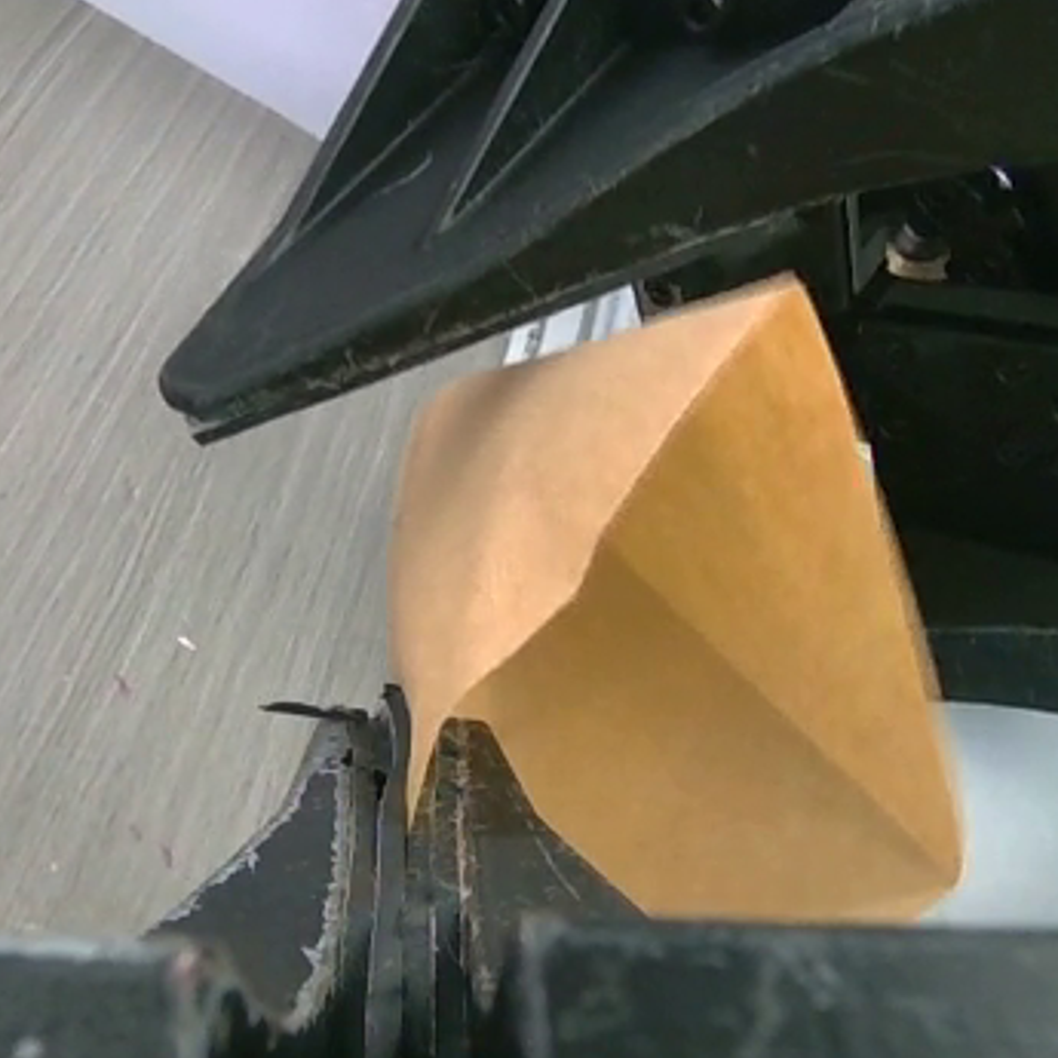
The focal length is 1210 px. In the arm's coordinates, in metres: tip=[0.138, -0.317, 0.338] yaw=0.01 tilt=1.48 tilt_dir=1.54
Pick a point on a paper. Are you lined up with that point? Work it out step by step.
Paper: pixel (642, 571)
Spot straight below the gripper: (411, 739)
Offset right in the image ≈ 0.009 m
Offset up in the image ≈ 0.004 m
Image right, in the arm's axes = (cos(yaw), sin(yaw)) = (cos(0.01), sin(0.01)) = (1.000, 0.010)
Image up, in the arm's axes = (-sin(yaw), cos(yaw)) = (-0.010, 1.000)
Move = offset right × image right + offset up × image up = 0.009 × (1.000, 0.010) + 0.004 × (-0.010, 1.000) = (0.009, 0.004) m
Goal = tip + move = (0.138, -0.317) + (0.009, 0.004) = (0.147, -0.313) m
Distance to move = √(0.009² + 0.004²) = 0.010 m
Lined up (within 0.02 m)? 0.010 < 0.02, so yes
